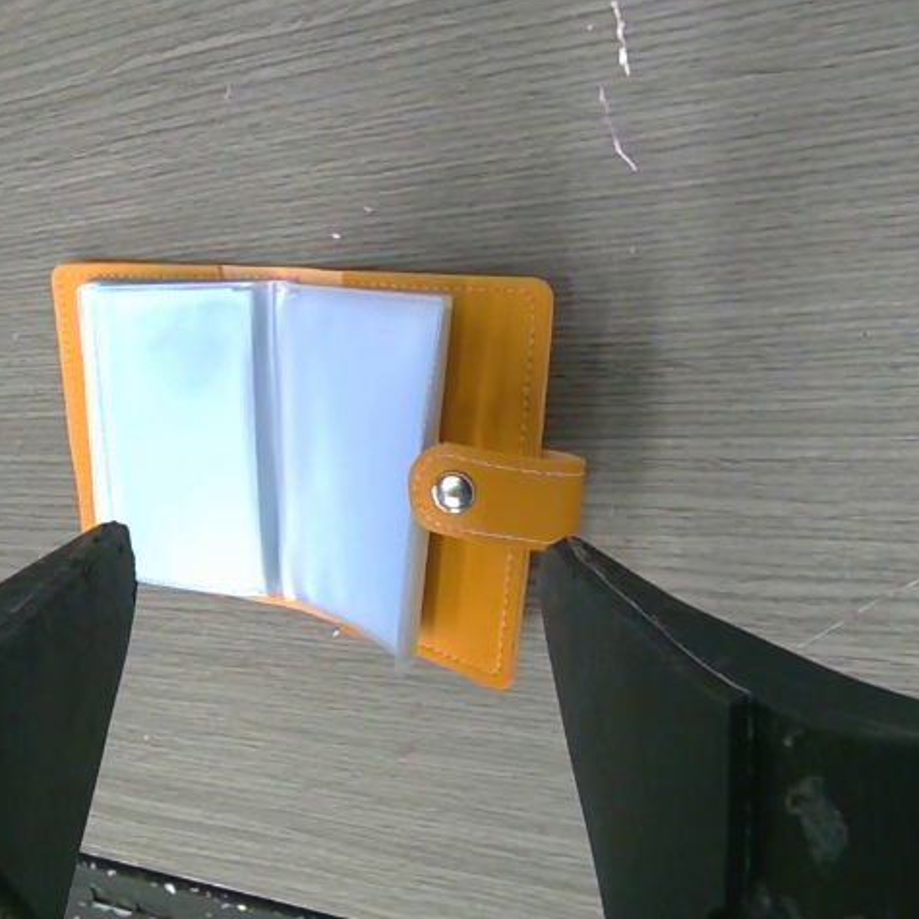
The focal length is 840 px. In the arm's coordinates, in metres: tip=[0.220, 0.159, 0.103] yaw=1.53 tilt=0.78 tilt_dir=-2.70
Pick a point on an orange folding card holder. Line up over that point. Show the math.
Orange folding card holder: at (521, 513)
Going straight down, the gripper lands at: (426, 491)
Offset right in the image ≈ 0.021 m
Offset up in the image ≈ -0.004 m
Image right, in the arm's axes = (cos(yaw), sin(yaw)) = (cos(1.53), sin(1.53)) = (0.041, 0.999)
Image up, in the arm's axes = (-sin(yaw), cos(yaw)) = (-0.999, 0.041)
Move = offset right × image right + offset up × image up = 0.021 × (0.041, 0.999) + (-0.004) × (-0.999, 0.041) = (0.005, 0.021) m
New position = tip + move = (0.220, 0.159) + (0.005, 0.021) = (0.225, 0.180) m
Distance to move = √(0.005² + 0.021²) = 0.022 m
Lined up already (within 0.02 m)? 0.022 ≥ 0.02, so no
